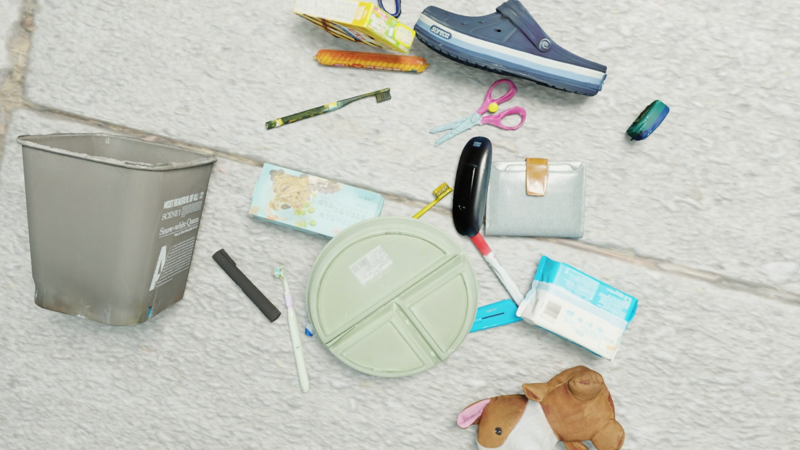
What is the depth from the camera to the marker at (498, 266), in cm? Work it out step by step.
Edge pixels: (474, 235), (521, 302)
True span across the line of sight ≈ 11.2 cm
Span in the image = √((521 − 474)² + (302 − 235)²) = 82 px
Focal length ≈ 570 px
Distance = focal length × true span / span in the image = 570 × 11.2 / 82 = 77.9 cm
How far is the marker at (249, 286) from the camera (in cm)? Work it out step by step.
Edge pixels: (216, 251), (276, 319)
True span across the line of sight ≈ 13.3 cm
Span in the image = √((276 − 216)² + (319 − 251)²) = 91 px
Distance = focal length × true span / span in the image = 570 × 13.3 / 91 = 83.3 cm
